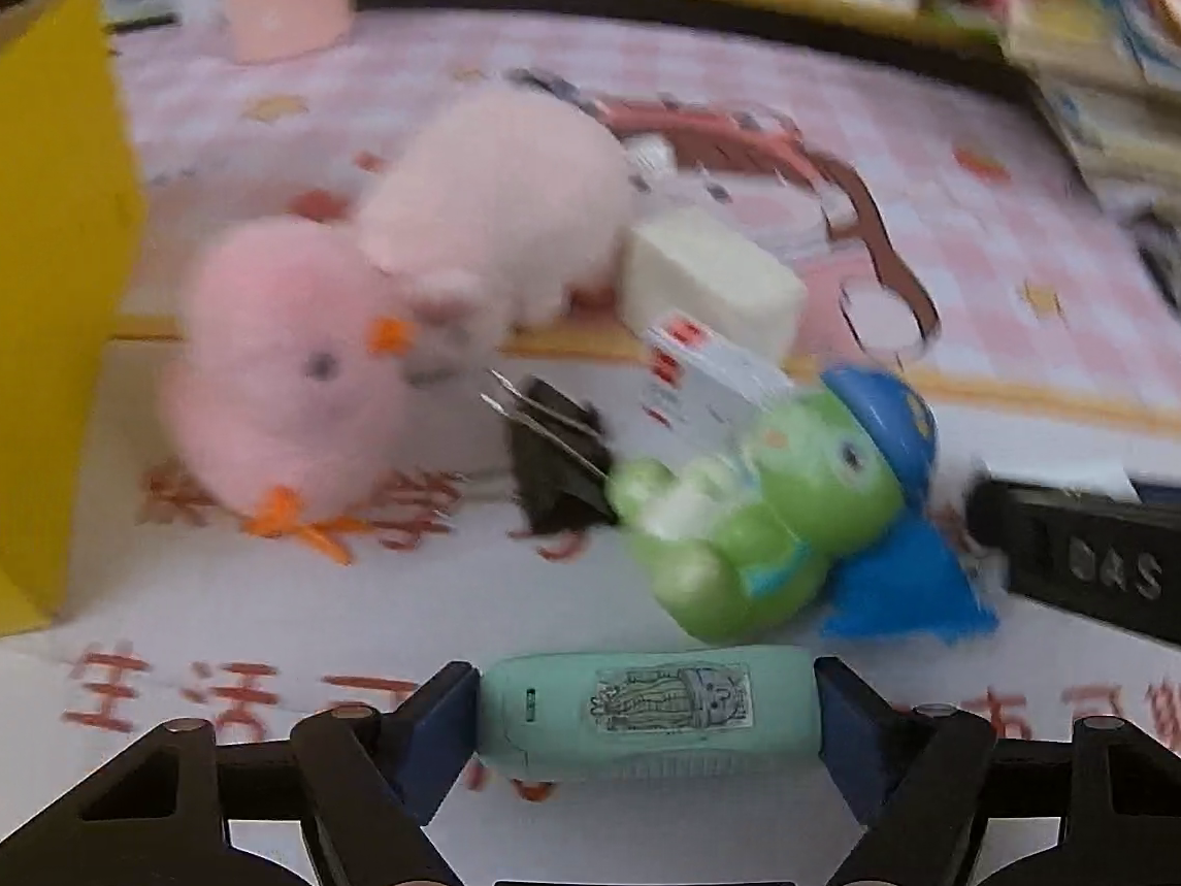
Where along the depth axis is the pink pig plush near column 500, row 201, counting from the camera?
roughly 20 cm
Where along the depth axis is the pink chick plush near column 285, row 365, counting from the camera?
roughly 14 cm
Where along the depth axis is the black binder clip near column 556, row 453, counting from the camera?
roughly 20 cm
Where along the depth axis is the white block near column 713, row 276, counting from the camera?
roughly 22 cm
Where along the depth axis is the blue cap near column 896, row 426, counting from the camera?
roughly 16 cm
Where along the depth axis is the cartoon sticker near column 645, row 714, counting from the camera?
roughly 13 cm
